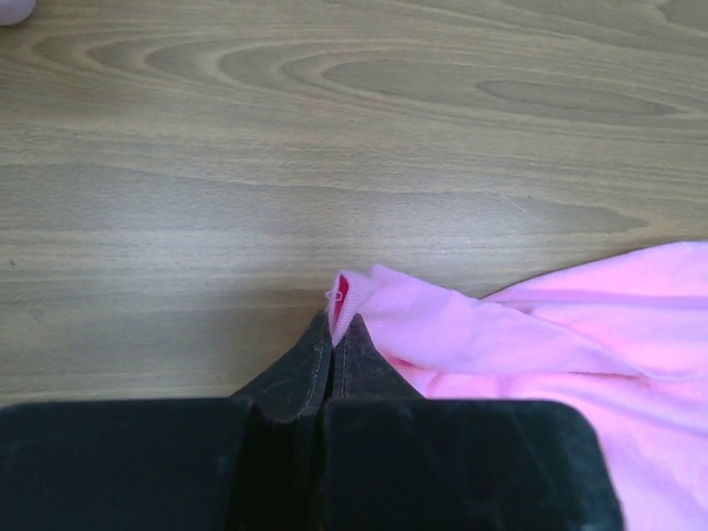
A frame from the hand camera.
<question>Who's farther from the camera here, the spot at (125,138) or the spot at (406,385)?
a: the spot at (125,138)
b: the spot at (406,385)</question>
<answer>a</answer>
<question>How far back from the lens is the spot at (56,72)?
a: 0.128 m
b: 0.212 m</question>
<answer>b</answer>
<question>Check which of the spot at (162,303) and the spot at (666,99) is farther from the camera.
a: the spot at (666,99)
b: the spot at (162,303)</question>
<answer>a</answer>
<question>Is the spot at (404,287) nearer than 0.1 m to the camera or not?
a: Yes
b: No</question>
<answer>b</answer>
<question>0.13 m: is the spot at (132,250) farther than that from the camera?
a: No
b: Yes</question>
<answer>b</answer>
